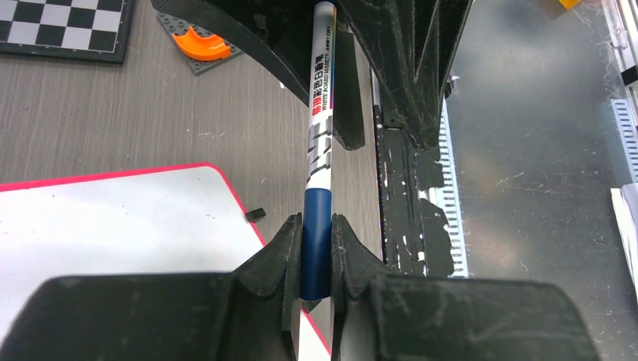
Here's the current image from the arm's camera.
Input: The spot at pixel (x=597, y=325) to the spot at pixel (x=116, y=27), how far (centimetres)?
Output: 87.2 centimetres
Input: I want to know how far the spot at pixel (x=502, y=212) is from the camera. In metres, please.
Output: 0.524 metres
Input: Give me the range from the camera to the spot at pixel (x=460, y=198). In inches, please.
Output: 20.5 inches
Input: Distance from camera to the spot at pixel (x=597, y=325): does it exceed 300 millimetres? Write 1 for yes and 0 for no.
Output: 1
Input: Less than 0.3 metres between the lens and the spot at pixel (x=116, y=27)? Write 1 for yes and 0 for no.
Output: 0
